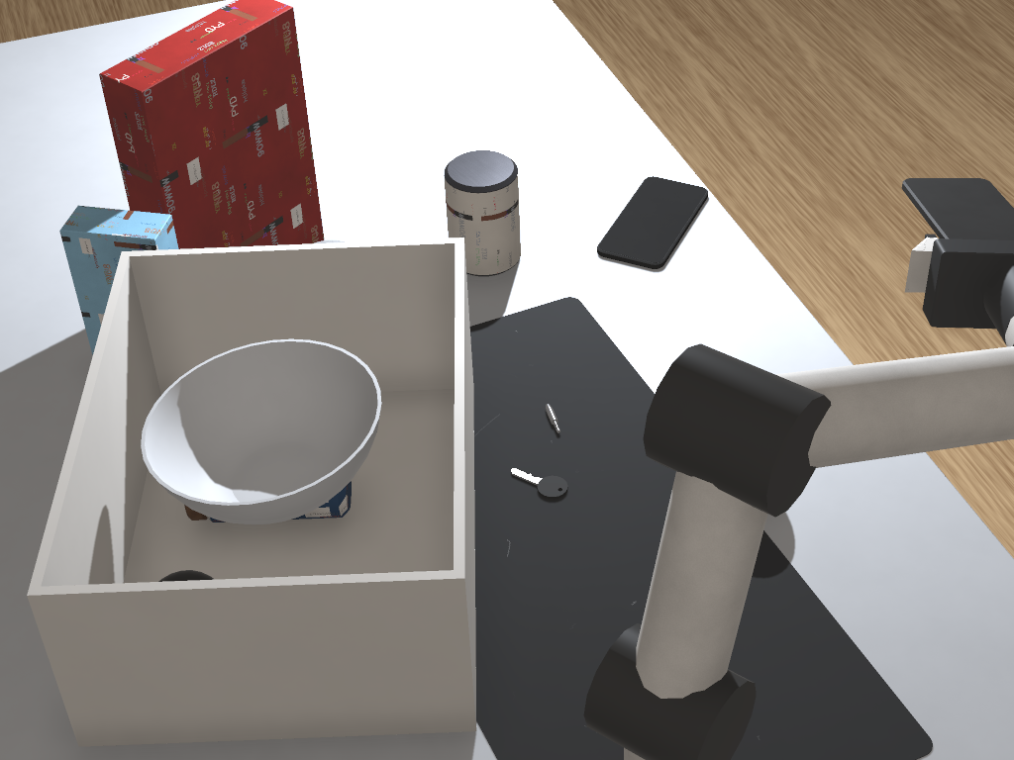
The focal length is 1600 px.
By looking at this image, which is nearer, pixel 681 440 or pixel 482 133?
pixel 681 440

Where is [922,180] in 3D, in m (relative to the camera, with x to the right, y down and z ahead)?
(0.338, -0.162, 1.300)

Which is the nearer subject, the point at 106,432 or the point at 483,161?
the point at 106,432

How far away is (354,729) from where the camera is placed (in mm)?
1197

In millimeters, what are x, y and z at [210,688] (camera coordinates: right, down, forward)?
(-216, 224, 1162)

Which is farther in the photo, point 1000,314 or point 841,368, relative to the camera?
point 1000,314

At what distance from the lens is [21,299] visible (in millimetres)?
1633

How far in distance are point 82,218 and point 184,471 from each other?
0.282 m

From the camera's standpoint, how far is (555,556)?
4.380 ft

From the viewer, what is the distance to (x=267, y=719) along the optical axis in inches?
46.75

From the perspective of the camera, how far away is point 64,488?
117.2 cm

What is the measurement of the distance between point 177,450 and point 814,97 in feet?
7.441

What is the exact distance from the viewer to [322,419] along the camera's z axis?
1345 millimetres

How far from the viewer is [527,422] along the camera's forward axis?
4.801 ft

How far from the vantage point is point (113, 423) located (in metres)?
1.314

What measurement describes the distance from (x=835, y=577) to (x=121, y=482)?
596 mm

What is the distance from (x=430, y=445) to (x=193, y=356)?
0.769 feet
